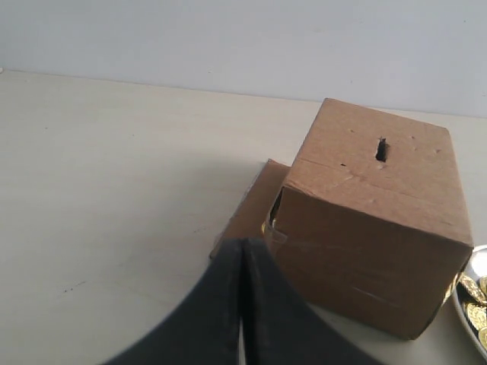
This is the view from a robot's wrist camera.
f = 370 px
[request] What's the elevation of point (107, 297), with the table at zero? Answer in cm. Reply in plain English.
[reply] It's 0.0cm up.
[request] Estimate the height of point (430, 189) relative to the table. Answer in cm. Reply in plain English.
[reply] Its height is 10.9cm.
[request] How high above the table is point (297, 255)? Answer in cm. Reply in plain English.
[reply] It's 5.1cm up.
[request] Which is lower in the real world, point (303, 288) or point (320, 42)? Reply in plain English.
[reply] Point (303, 288) is lower.
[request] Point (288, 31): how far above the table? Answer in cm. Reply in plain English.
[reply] It's 11.9cm up.
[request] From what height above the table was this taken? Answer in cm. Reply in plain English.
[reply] The camera is at 27.6cm.
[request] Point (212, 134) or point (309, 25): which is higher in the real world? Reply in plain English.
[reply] It's point (309, 25).
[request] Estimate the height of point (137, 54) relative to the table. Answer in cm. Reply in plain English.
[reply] Its height is 5.5cm.
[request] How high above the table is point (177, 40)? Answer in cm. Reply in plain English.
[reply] It's 8.5cm up.
